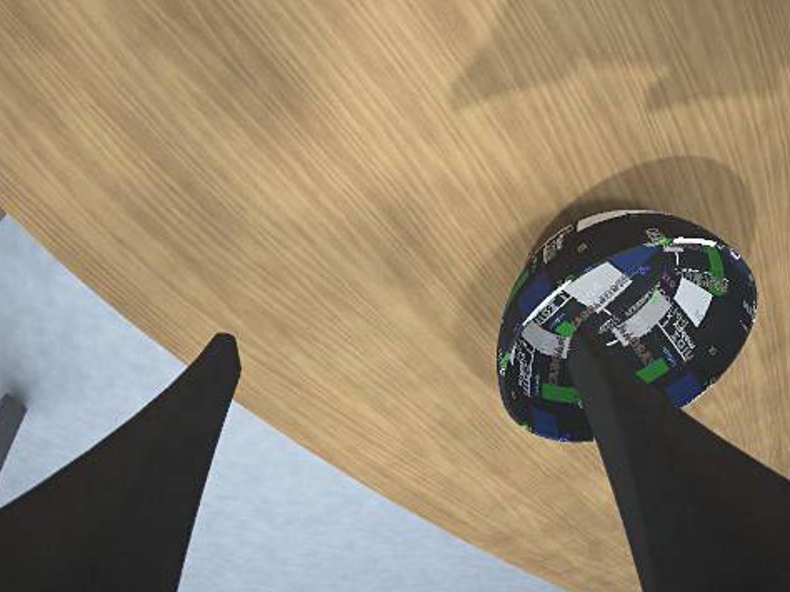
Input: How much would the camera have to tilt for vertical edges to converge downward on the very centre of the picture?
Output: 40 degrees.
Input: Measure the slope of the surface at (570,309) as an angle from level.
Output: 0 degrees.
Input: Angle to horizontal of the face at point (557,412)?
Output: 77 degrees.
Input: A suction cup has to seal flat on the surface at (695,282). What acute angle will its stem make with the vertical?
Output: 61 degrees.
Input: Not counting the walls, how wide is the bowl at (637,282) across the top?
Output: 11.7 centimetres.
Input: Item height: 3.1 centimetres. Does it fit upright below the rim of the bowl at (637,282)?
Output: Yes.
